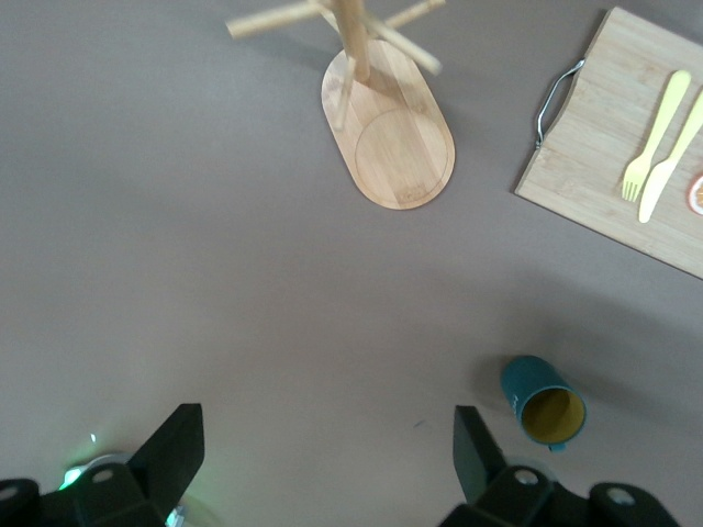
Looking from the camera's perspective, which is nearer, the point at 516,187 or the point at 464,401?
the point at 516,187

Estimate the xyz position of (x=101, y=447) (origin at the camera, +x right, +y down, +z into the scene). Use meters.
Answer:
(-0.411, 0.291, 0.684)

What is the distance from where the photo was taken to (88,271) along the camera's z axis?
24.54 inches

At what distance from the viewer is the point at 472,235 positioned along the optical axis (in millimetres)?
578

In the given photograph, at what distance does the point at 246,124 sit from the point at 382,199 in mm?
207

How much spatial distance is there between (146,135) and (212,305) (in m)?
0.252

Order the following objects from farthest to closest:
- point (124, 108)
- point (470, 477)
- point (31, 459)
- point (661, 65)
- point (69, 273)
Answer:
point (31, 459) → point (69, 273) → point (124, 108) → point (661, 65) → point (470, 477)

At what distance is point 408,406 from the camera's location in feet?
2.085

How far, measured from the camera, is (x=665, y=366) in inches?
23.55

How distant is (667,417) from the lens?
0.614 metres

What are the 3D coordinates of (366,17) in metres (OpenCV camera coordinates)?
(0.009, -0.191, 0.320)

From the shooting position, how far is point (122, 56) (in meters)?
0.558

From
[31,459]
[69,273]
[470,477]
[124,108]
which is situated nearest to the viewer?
[470,477]

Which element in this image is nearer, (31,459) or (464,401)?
(464,401)

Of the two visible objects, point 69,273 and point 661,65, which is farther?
point 69,273

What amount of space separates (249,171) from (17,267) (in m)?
0.387

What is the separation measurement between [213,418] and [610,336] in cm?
59.9

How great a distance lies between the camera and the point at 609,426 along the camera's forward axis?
0.623 meters

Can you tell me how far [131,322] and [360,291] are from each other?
0.349 m

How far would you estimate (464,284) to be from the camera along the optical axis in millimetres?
593

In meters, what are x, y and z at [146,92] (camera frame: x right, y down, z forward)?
(-0.279, -0.235, 0.566)

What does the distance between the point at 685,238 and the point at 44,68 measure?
2.874 ft

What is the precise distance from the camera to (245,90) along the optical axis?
1.829ft

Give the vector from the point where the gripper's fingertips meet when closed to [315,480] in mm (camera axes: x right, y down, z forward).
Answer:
(-52, 274, 507)

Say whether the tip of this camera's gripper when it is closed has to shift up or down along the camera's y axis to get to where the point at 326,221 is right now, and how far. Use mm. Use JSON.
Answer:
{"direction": "up", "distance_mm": 127}

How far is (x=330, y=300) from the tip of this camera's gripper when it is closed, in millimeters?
445

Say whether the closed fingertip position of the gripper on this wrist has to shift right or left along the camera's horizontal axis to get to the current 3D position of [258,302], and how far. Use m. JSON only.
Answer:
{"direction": "left", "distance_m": 0.129}
